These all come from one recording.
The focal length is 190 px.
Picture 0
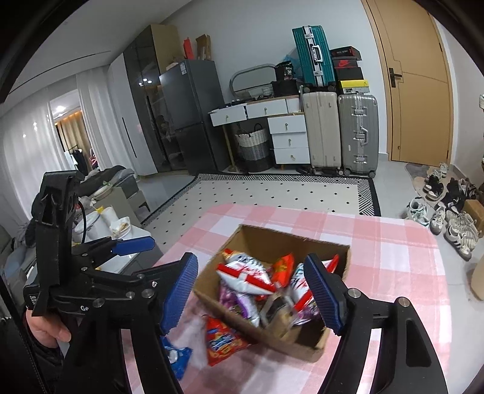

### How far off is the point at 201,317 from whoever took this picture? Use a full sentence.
In camera coordinates, the point at 201,317 has a depth of 12.1 inches.

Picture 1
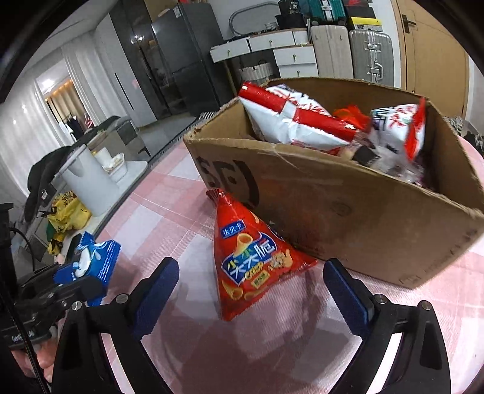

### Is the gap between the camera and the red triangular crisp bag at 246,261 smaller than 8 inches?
Yes.

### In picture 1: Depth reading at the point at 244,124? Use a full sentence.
The camera depth at the point at 244,124 is 7.0 inches.

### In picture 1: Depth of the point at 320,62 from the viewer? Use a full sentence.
The camera sees the point at 320,62 at a depth of 46.2 inches.

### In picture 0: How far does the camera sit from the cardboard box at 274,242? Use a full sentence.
Seen from the camera, the cardboard box at 274,242 lies at a depth of 13.1 inches.

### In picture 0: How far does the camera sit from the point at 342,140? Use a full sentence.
The point at 342,140 lies at roughly 59.6 inches from the camera.

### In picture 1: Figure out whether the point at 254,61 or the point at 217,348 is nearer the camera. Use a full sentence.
In the depth comparison of the point at 217,348 and the point at 254,61, the closer one is the point at 217,348.

